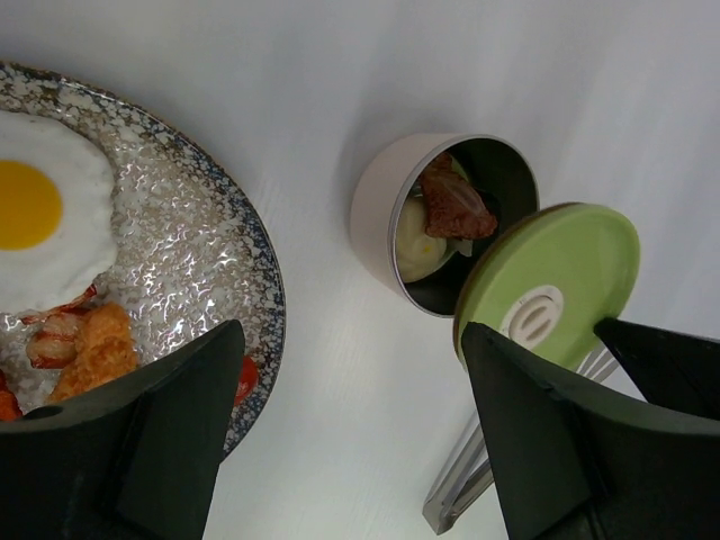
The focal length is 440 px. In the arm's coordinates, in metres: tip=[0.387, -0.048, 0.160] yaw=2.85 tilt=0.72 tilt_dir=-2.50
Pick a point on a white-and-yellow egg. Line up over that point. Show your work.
White-and-yellow egg: at (56, 177)
Going straight down, the gripper lands at: (256, 248)
Offset right in the picture: about -0.091 m
Offset up in the picture: about 0.044 m
Picture right, in the arm's axes = (cos(yaw), sin(yaw)) = (cos(2.85), sin(2.85)) = (-0.958, 0.287)
Picture up, in the arm's axes = (-sin(yaw), cos(yaw)) = (-0.287, -0.958)
Move = offset right * picture right + offset up * picture up = -0.091 * (-0.958, 0.287) + 0.044 * (-0.287, -0.958) = (0.075, -0.068) m
Target = tip + move = (0.387, -0.048) + (0.075, -0.068) = (0.462, -0.116) m
Distance to move = sqrt(0.075^2 + (-0.068)^2) = 0.101 m
Lined up before moving (within 0.02 m)? 0.101 >= 0.02, so no
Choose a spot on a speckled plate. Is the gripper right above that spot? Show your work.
Speckled plate: at (196, 267)
Going straight down, the gripper lands at: (256, 248)
Offset right in the picture: about -0.033 m
Offset up in the picture: about -0.011 m
Picture right, in the arm's axes = (cos(yaw), sin(yaw)) = (cos(2.85), sin(2.85)) = (-0.958, 0.287)
Picture up, in the arm's axes = (-sin(yaw), cos(yaw)) = (-0.287, -0.958)
Move = offset right * picture right + offset up * picture up = -0.033 * (-0.958, 0.287) + (-0.011) * (-0.287, -0.958) = (0.035, 0.001) m
Target = tip + move = (0.387, -0.048) + (0.035, 0.001) = (0.422, -0.047) m
Distance to move = sqrt(0.035^2 + 0.001^2) = 0.035 m
Lined up (within 0.02 m)? 0.035 >= 0.02, so no
